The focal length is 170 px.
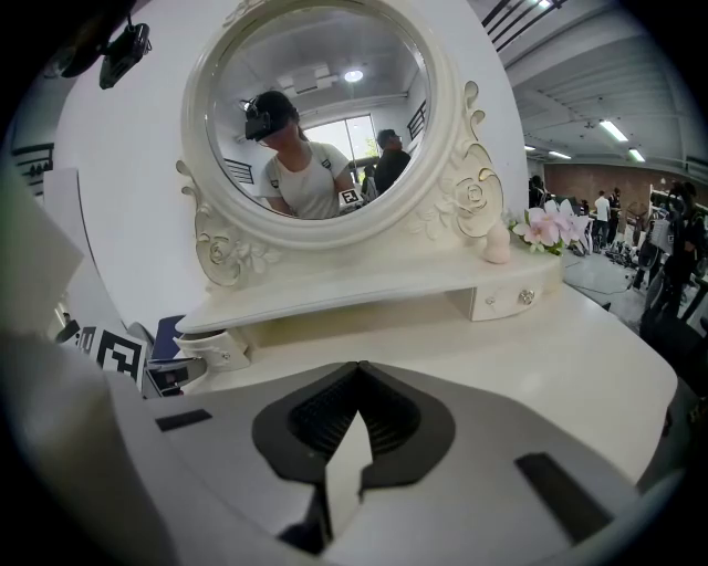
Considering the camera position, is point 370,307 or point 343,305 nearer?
point 343,305

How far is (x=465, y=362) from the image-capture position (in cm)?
18.6

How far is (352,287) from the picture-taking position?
237 millimetres

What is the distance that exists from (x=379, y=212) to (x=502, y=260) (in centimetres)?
20.5

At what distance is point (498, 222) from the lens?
262 mm

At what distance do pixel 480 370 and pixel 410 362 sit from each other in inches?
3.64

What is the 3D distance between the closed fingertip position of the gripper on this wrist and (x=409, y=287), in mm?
133

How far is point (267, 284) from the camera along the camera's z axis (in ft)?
1.070

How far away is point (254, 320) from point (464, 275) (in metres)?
0.301

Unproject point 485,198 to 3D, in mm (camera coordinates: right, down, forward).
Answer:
(230, -151, 242)

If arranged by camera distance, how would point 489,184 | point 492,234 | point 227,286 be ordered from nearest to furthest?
1. point 492,234
2. point 489,184
3. point 227,286

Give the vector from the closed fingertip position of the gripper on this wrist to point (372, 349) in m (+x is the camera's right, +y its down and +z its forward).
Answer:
(0.029, 0.052, 0.137)

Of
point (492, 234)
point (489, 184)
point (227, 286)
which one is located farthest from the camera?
point (227, 286)

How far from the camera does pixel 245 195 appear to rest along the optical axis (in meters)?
0.255

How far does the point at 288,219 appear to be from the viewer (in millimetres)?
268

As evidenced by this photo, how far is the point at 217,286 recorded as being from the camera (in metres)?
0.326

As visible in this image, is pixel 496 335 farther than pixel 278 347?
No

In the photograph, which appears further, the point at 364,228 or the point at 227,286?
the point at 227,286

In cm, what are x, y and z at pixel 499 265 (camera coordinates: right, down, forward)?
(20.8, -2.3, 20.2)

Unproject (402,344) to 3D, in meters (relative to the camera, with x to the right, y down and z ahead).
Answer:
(0.067, 0.096, 0.241)

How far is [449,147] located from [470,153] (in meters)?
0.045

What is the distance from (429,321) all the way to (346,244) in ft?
0.640

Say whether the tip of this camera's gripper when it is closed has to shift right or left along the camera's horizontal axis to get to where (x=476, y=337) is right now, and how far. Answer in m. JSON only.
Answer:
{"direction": "right", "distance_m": 0.184}

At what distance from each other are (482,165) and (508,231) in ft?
0.469

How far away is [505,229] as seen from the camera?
0.188 m

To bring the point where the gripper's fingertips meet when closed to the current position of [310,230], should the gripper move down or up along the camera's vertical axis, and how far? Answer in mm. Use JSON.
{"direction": "up", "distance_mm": 139}

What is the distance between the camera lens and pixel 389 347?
24.0cm
